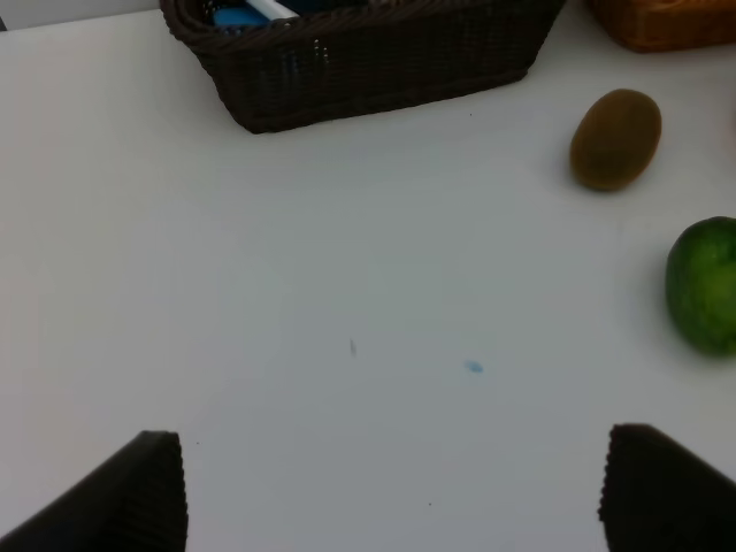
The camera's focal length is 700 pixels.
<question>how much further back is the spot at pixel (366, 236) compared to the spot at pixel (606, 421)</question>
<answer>around 7.8 cm</answer>
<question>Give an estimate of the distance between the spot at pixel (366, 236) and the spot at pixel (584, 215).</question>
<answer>around 15.2 cm</answer>
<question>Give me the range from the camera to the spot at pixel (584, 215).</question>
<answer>around 48.2 cm</answer>
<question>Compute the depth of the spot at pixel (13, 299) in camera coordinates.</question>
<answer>around 42.8 cm</answer>
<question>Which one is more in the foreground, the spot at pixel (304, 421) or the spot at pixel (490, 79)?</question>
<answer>the spot at pixel (304, 421)</answer>
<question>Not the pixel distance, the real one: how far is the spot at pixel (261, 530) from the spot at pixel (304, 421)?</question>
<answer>around 6.1 cm</answer>
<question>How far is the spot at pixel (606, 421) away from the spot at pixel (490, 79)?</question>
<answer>around 27.8 cm</answer>
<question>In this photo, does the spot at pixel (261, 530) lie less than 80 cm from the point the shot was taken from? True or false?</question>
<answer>true</answer>
